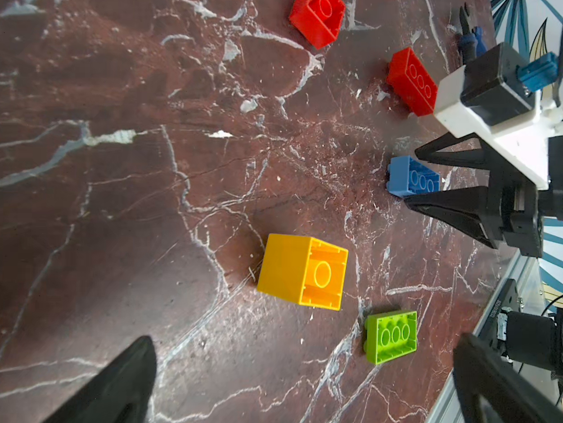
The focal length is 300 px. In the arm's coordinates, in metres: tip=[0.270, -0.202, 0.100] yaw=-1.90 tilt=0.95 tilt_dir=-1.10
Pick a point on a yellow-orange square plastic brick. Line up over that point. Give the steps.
Yellow-orange square plastic brick: pixel (304, 263)
Spot straight below the gripper: (189, 299)
Offset right in the image ≈ 0.042 m
Offset up in the image ≈ 0.016 m
Image right, in the arm's axes = (cos(yaw), sin(yaw)) = (cos(-1.90), sin(-1.90)) = (-0.323, -0.946)
Image up, in the arm's axes = (-sin(yaw), cos(yaw)) = (0.946, -0.323)
Move = offset right × image right + offset up × image up = 0.042 × (-0.323, -0.946) + 0.016 × (0.946, -0.323) = (0.002, -0.045) m
Target = tip + move = (0.270, -0.202) + (0.002, -0.045) = (0.272, -0.247) m
Distance to move = √(0.002² + (-0.045)²) = 0.045 m
Lined up to begin with (within 0.02 m)? 0.045 ≥ 0.02, so no
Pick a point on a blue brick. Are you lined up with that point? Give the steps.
Blue brick: pixel (415, 178)
Spot straight below the gripper: (189, 299)
Offset right in the image ≈ 0.202 m
Offset up in the image ≈ 0.075 m
Image right, in the arm's axes = (cos(yaw), sin(yaw)) = (cos(-1.90), sin(-1.90)) = (-0.323, -0.946)
Image up, in the arm's axes = (-sin(yaw), cos(yaw)) = (0.946, -0.323)
Move = offset right × image right + offset up × image up = 0.202 × (-0.323, -0.946) + 0.075 × (0.946, -0.323) = (0.006, -0.215) m
Target = tip + move = (0.270, -0.202) + (0.006, -0.215) = (0.276, -0.417) m
Distance to move = √(0.006² + (-0.215)²) = 0.215 m
Lined up (within 0.02 m)? 0.215 ≥ 0.02, so no
